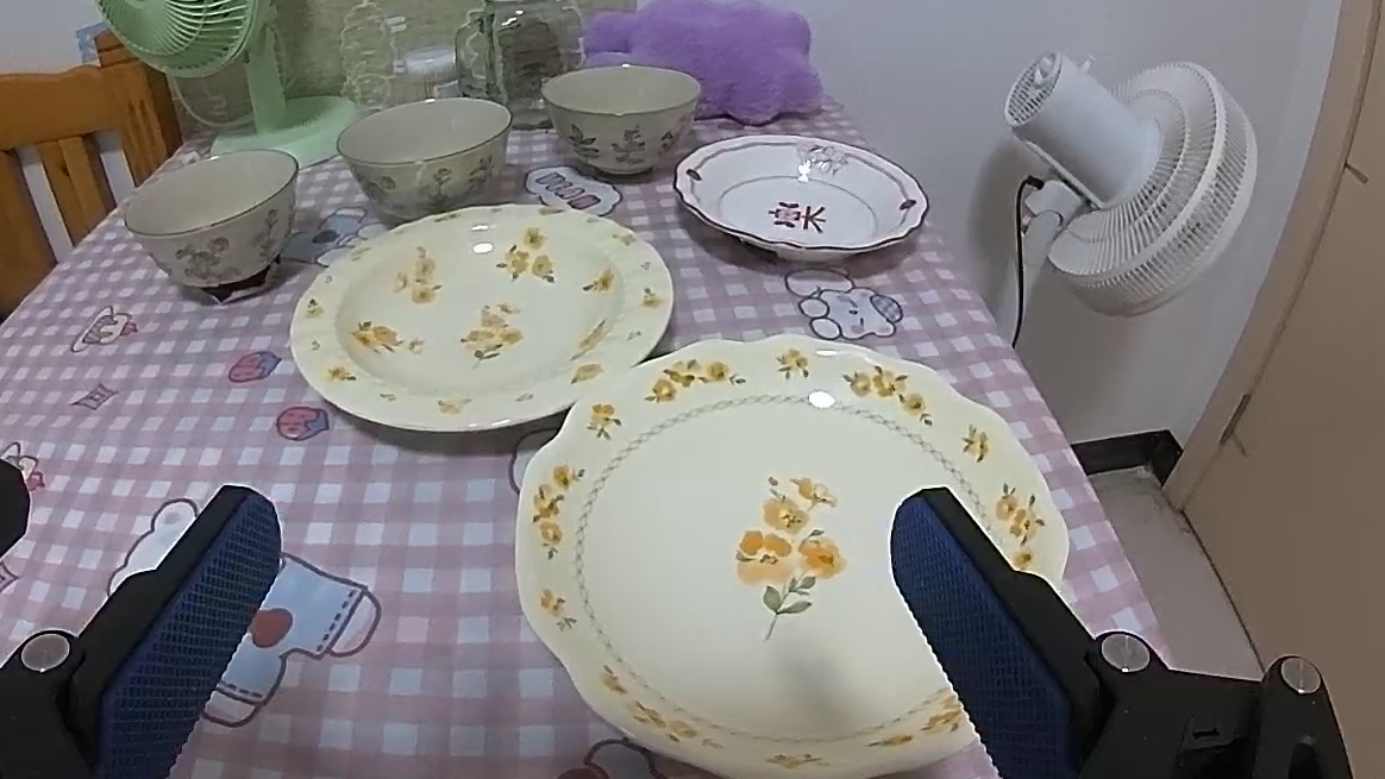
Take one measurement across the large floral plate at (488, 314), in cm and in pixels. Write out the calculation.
Actual span: about 20.3 cm
Edge pixels: (291, 350), (671, 286)
Span in the image = sqrt((671 - 291)^2 + (350 - 286)^2) = 385 px
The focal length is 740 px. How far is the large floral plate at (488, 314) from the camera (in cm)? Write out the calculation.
Depth = focal length * actual span / span in the image = 740 * 20.3 / 385 = 39.0 cm
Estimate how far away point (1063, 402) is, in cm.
104.0
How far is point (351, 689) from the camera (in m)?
0.234
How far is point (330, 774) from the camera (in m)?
0.204
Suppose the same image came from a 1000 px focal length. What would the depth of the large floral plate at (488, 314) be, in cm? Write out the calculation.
Depth = focal length * actual span / span in the image = 1000 * 20.3 / 385 = 52.7 cm
